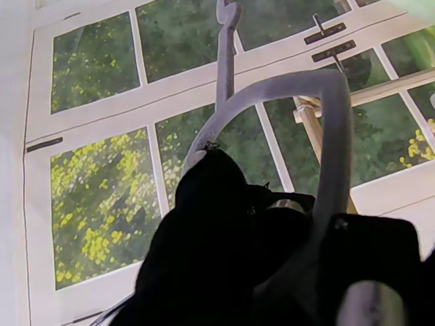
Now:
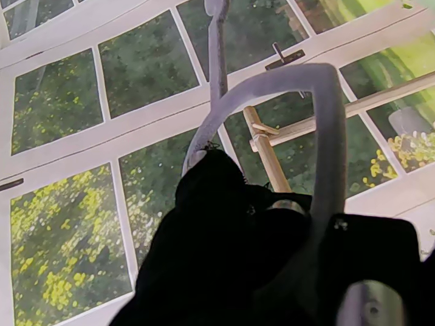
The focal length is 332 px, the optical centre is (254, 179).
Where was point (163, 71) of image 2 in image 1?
[200, 38]
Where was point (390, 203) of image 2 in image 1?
[426, 184]
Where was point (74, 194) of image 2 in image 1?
[111, 155]
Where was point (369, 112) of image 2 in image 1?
[409, 91]
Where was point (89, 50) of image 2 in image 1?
[126, 13]
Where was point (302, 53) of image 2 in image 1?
[343, 26]
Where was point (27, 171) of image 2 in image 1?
[66, 130]
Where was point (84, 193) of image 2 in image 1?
[121, 155]
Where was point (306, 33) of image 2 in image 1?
[348, 6]
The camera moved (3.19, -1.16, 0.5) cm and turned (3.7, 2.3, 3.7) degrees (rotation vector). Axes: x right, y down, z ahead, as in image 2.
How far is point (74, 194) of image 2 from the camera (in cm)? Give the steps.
In image 1: (111, 155)
Lens distortion: small
Corrected for the turn = (111, 155) rotated by (-3.7, -2.3, -3.7) degrees = (95, 186)
Parallax in x = 95 - 74 = 21 px
Pixels from centre = 95 - 254 = -159 px
Depth = (focal length * move right - pixels from centre * move ahead) / parallax = (332 * 3.19 - (-159) * 0.5) / 21 = (1059.08 - (-79.5)) / 21 = 1138.58 / 21 = 54.2 cm
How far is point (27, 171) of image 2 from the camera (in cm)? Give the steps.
In image 1: (66, 130)
Lens distortion: small
Corrected for the turn = (66, 130) rotated by (-3.7, -2.3, -3.7) degrees = (47, 164)
Parallax in x = 47 - 27 = 20 px
Pixels from centre = 47 - 254 = -207 px
Depth = (focal length * move right - pixels from centre * move ahead) / parallax = (332 * 3.19 - (-207) * 0.5) / 20 = (1059.08 - (-103.5)) / 20 = 1162.58 / 20 = 58.1 cm
